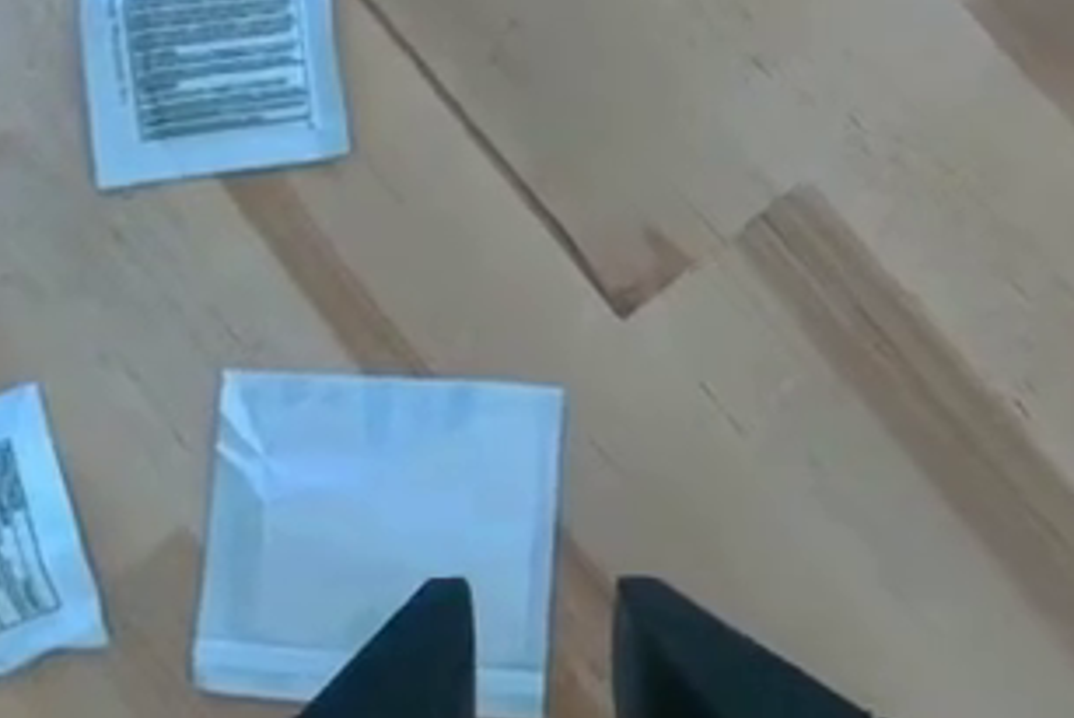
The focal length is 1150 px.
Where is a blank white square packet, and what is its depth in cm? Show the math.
Pixel: (383, 492)
Opposite edges: (212, 525), (553, 555)
Apparent size = √((553 - 212)² + (555 - 525)²) = 342 px
Real size ≈ 6.3 cm
Depth = focal length × real size / apparent size = 1150 × 6.3 / 342 = 21.2 cm
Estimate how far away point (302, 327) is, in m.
0.216
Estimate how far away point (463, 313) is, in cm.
21.3
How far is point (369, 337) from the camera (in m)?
0.215
